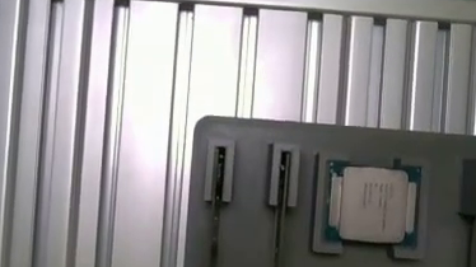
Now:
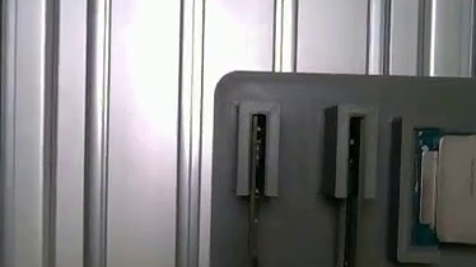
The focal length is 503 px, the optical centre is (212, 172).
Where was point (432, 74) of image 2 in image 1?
[346, 123]
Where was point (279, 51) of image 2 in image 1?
[240, 103]
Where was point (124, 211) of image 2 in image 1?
[127, 209]
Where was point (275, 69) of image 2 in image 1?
[237, 115]
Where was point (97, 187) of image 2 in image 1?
[109, 192]
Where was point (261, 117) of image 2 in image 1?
[222, 149]
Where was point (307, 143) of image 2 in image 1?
[255, 167]
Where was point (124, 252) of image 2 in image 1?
[125, 238]
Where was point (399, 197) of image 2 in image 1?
[315, 207]
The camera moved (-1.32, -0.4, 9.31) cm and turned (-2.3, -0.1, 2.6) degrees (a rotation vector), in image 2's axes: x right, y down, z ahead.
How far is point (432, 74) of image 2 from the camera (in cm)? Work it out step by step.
Match in image 1: (346, 123)
Lens distortion: small
Without the rotation = (346, 123) rotated by (2.3, 0.1, -2.6) degrees = (345, 96)
Parallax in x = 345 - 432 = -87 px
Pixels from centre = 345 - 212 = 133 px
Depth = (focal length · move right - pixels from centre · move ahead) / parallax = (503 · (-1.32) - 133 · 9.31) / (-87) = (-663.96 - 1238.23) / (-87) = -1902.19 / (-87) = 21.9 cm
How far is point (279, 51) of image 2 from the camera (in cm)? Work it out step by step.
Match in image 1: (240, 103)
Lens distortion: small
Without the rotation = (240, 103) rotated by (2.3, 0.1, -2.6) degrees = (237, 81)
Parallax in x = 237 - 279 = -42 px
Pixels from centre = 237 - 212 = 25 px
Depth = (focal length · move right - pixels from centre · move ahead) / parallax = (503 · (-1.32) - 25 · 9.31) / (-42) = (-663.96 - 232.75) / (-42) = -896.71 / (-42) = 21.4 cm
